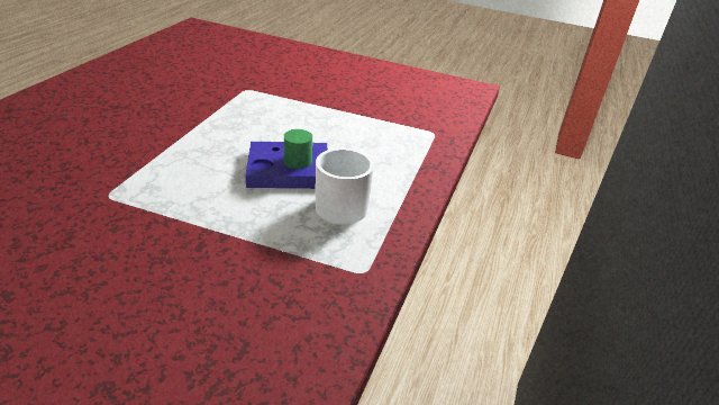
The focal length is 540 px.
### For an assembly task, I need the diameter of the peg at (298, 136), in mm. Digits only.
43

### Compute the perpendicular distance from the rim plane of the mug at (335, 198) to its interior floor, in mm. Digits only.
72

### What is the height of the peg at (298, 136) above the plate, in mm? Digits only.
44

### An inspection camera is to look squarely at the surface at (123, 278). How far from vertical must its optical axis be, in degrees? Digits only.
0

